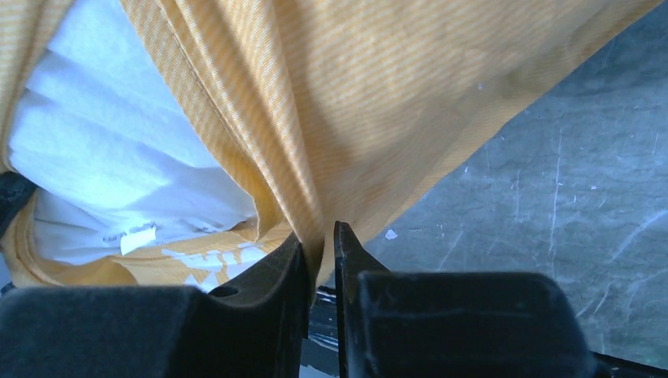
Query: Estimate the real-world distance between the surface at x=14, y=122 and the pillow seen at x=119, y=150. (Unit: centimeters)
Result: about 4.2 centimetres
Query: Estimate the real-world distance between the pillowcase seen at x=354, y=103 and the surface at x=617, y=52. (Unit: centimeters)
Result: about 17.5 centimetres
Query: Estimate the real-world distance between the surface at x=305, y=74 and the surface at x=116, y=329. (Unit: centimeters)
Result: about 8.1 centimetres
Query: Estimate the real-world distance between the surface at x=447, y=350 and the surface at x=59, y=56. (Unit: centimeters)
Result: about 14.8 centimetres
